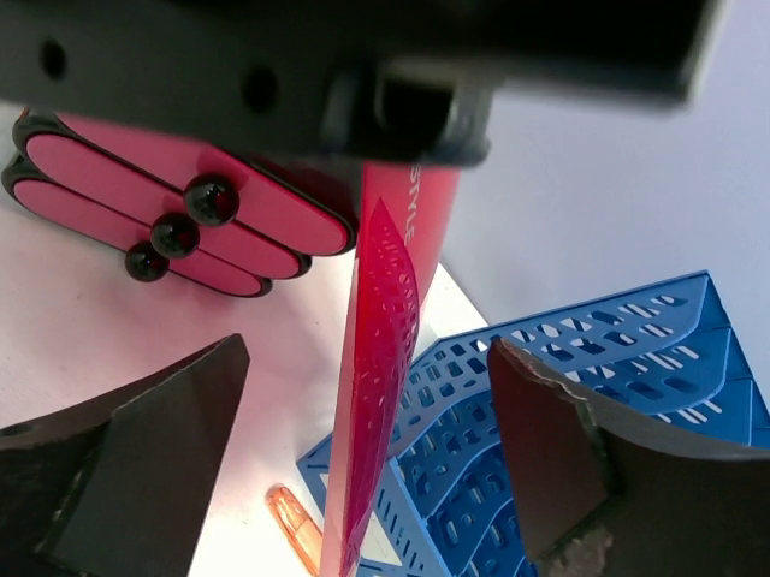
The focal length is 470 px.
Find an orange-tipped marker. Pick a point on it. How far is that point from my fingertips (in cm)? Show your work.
Where the fingertips would meet: pixel (365, 348), depth: about 14.9 cm
Orange-tipped marker: pixel (301, 529), depth: about 39.9 cm
Forward = object depth - fingertip depth = 39.9 - 14.9 = 25.0 cm
Right of the fingertips: about -6.5 cm
Down from the fingertips: about 18.3 cm
Total distance = sqrt(forward^2 + right^2 + down^2) = sqrt(25.0^2 + (-6.5)^2 + 18.3^2) = 31.7 cm
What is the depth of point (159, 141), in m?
0.246
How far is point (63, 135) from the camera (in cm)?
25.7
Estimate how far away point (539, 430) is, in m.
0.091
